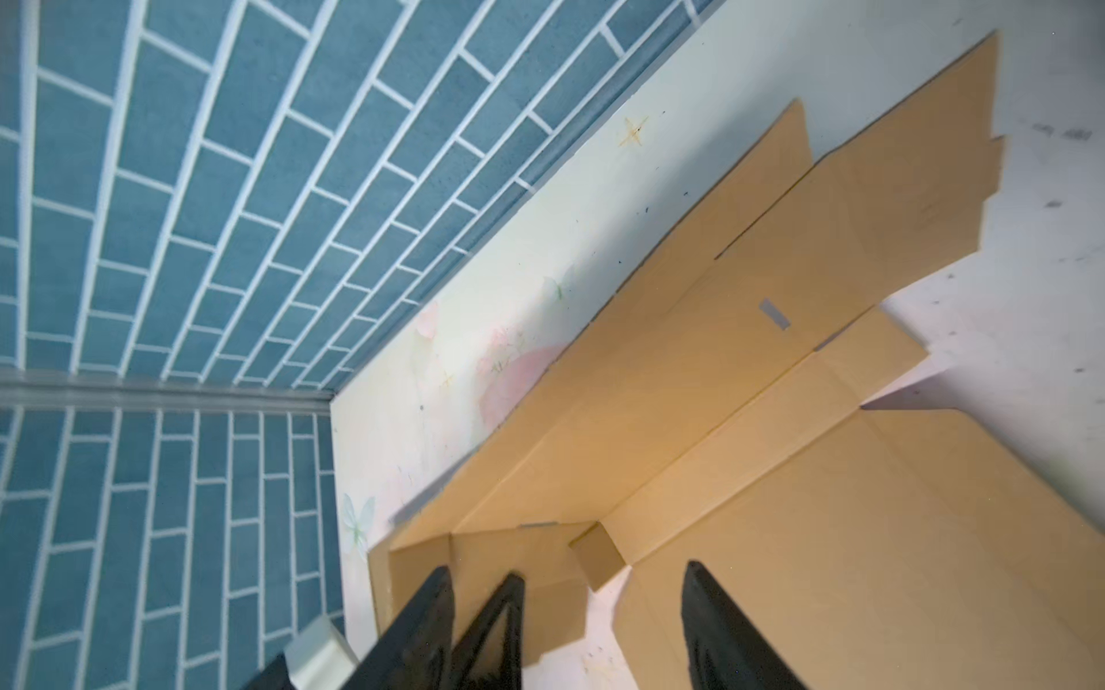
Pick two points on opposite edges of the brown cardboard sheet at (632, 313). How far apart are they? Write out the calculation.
Actual span ≈ 23.4 cm
Edge pixels: (415, 543), (805, 131)
Span in the image = sqrt((805 - 415)^2 + (543 - 131)^2) = 567 px
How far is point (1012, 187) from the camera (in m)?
0.203
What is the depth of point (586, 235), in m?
0.378
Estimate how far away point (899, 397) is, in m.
0.220
